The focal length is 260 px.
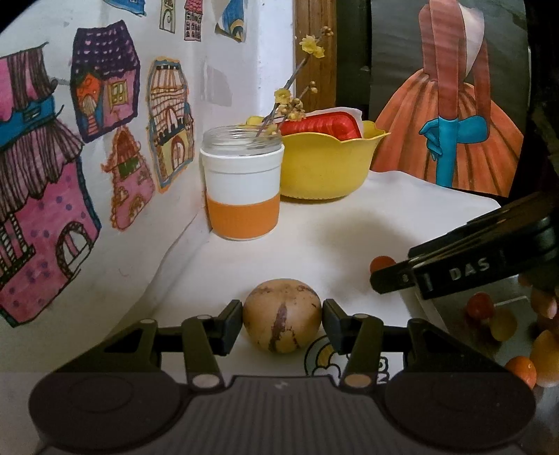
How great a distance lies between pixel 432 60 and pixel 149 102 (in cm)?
73.8

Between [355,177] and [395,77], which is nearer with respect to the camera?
[355,177]

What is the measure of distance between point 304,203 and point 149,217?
8.92 inches

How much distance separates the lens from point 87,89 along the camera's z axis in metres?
0.081

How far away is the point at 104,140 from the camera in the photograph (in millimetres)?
104

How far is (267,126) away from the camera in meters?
0.244

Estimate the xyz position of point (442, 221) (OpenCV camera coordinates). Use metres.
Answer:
(0.229, -0.032, 0.317)

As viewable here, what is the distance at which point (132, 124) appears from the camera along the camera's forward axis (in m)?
0.126

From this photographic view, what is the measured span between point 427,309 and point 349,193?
9.45 inches

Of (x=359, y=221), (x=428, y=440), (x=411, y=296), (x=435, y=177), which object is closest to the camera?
(x=428, y=440)

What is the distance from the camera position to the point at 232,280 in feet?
0.717

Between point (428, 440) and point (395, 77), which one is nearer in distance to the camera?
point (428, 440)

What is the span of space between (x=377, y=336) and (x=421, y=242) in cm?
23.4

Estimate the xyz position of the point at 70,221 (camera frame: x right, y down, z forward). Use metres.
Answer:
(-0.100, -0.010, 0.092)

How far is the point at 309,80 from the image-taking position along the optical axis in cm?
40.8

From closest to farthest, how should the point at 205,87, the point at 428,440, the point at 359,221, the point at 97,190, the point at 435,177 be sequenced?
the point at 428,440 → the point at 97,190 → the point at 205,87 → the point at 359,221 → the point at 435,177

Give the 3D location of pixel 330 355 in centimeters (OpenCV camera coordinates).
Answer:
(3.2, 7.4, 15.7)

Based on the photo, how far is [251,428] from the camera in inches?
1.72

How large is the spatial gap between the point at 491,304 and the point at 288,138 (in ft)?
0.841

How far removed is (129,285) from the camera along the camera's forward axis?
0.449ft

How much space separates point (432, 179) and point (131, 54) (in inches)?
31.77

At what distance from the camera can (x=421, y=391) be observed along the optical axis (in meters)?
0.050

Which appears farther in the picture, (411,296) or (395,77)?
(395,77)
